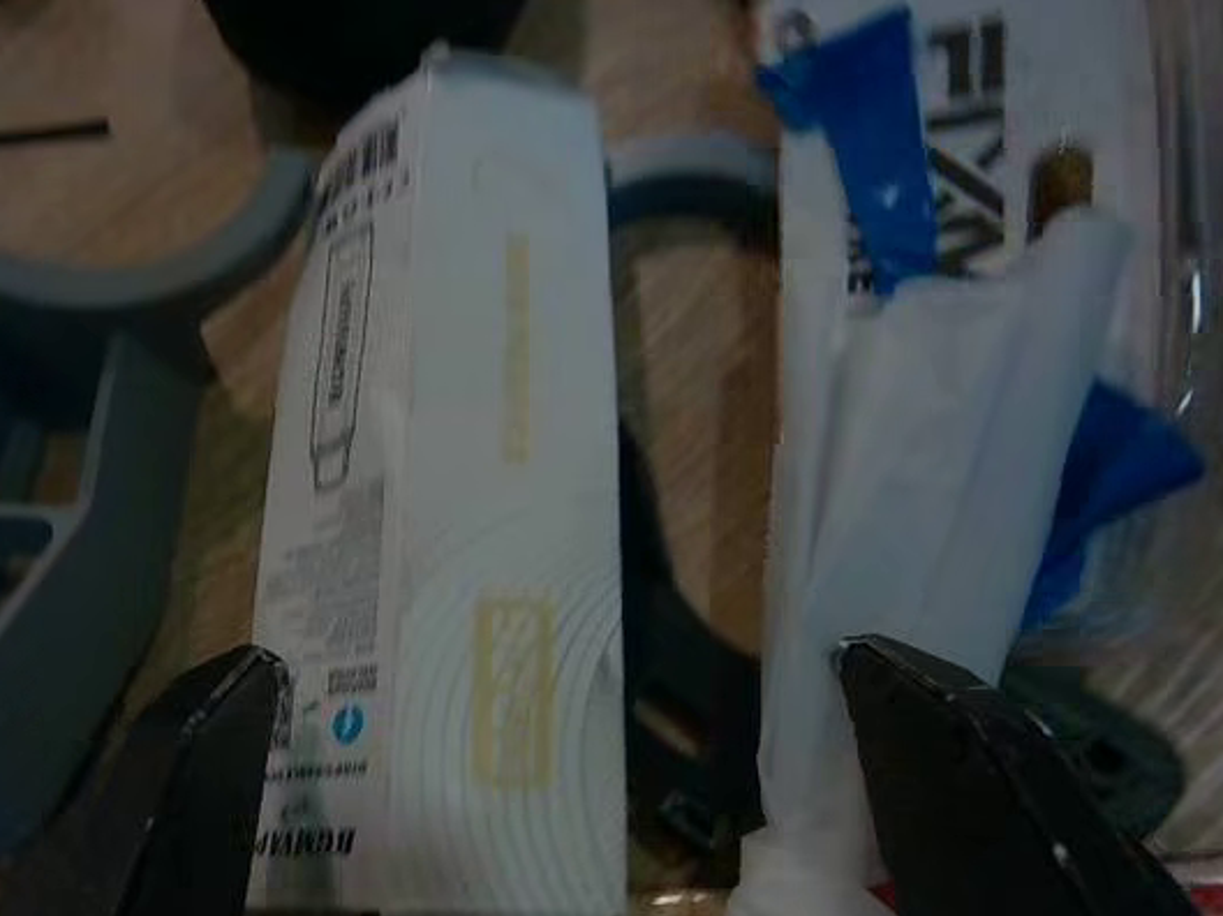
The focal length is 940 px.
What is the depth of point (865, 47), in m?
0.148
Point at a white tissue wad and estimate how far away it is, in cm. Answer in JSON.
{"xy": [928, 475], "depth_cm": 11.1}
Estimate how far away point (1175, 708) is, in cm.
11.7
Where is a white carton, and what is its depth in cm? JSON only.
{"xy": [445, 512], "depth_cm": 12.2}
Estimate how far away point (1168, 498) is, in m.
0.121
